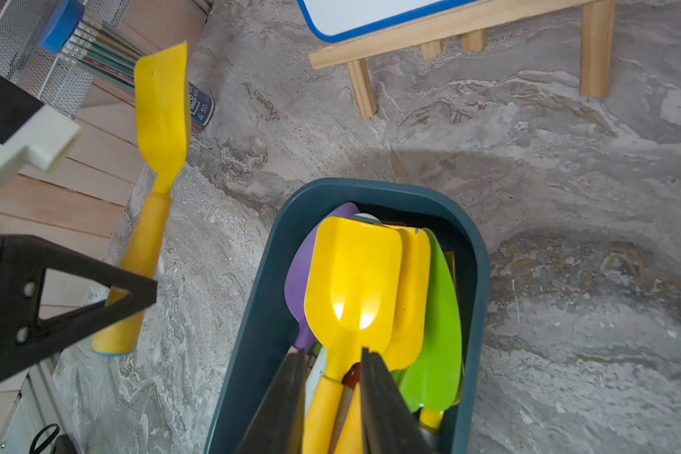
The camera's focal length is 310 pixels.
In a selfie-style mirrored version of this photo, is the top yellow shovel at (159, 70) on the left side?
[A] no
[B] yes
A
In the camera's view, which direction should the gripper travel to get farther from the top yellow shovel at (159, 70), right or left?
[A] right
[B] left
A
